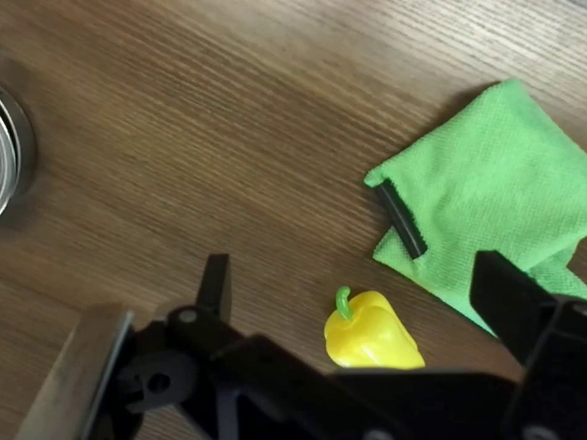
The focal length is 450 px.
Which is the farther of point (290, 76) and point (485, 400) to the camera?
point (290, 76)

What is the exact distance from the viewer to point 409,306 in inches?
11.59

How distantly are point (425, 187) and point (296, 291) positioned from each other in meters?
0.10

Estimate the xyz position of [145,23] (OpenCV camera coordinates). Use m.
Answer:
(-0.084, -0.112, 0.254)

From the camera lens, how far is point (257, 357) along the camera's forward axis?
0.295 feet

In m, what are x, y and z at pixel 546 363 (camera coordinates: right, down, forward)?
(0.050, 0.029, 0.091)

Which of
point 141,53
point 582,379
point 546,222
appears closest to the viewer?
point 582,379

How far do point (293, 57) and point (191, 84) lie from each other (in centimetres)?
6.2

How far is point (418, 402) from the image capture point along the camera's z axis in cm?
8.8

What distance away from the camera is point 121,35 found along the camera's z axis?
255mm

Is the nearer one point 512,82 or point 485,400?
point 485,400

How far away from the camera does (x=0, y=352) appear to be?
1.005 ft

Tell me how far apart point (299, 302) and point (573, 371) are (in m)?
0.21

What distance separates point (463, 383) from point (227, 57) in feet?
0.72

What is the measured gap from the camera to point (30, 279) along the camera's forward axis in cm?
29.3

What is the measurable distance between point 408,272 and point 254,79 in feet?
0.48

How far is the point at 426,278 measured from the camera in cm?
26.7

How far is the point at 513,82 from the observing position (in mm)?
242

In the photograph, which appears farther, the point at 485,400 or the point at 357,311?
the point at 357,311

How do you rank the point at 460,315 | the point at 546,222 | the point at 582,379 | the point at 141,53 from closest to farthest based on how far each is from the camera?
1. the point at 582,379
2. the point at 546,222
3. the point at 141,53
4. the point at 460,315

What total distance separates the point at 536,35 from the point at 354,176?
0.13 m

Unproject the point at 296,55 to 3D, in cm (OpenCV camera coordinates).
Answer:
(0.1, -9.4, 25.7)

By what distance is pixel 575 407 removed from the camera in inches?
3.03
